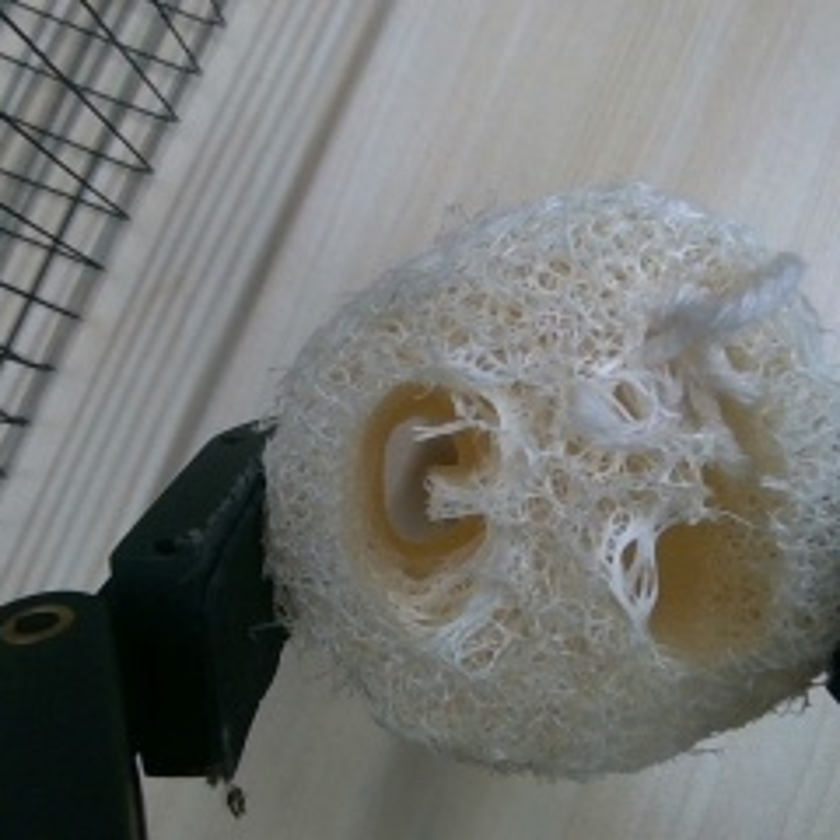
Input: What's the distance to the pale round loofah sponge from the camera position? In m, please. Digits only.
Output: 0.075
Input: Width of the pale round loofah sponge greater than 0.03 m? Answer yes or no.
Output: yes
